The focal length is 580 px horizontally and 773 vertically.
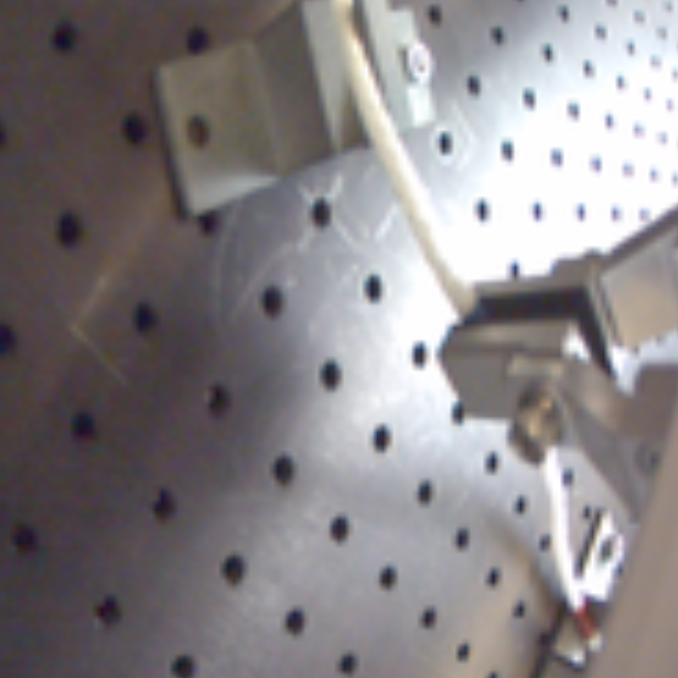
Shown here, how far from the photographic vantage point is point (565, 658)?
22.8cm

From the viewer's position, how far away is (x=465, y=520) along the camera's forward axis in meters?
0.20

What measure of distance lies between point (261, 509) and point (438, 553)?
71mm

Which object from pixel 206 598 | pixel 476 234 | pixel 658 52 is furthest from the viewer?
pixel 658 52

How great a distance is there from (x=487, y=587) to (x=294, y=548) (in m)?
0.09

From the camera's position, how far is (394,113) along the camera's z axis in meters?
0.14

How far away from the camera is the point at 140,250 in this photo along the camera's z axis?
0.13m

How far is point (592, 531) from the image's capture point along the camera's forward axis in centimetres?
25.6

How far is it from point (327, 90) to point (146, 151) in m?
0.04

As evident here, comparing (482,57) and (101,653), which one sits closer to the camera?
(101,653)

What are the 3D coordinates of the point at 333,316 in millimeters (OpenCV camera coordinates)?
(-2, -5, 164)

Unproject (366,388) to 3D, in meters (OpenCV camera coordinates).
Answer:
(0.008, 0.011, 0.172)

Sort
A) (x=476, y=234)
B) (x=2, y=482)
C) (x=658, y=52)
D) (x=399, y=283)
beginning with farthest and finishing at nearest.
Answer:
(x=658, y=52)
(x=476, y=234)
(x=399, y=283)
(x=2, y=482)

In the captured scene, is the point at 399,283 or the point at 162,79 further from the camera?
the point at 399,283

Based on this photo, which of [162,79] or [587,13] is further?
[587,13]

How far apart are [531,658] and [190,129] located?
8.33 inches

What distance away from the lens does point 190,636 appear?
14.0cm

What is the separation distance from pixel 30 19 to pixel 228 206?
61 mm

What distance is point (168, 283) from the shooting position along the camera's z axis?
135mm

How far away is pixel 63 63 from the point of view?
0.12 metres

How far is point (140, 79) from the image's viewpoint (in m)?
0.13

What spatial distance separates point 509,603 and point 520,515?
28 mm

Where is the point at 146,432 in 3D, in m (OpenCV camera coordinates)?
(-0.046, 0.017, 0.133)
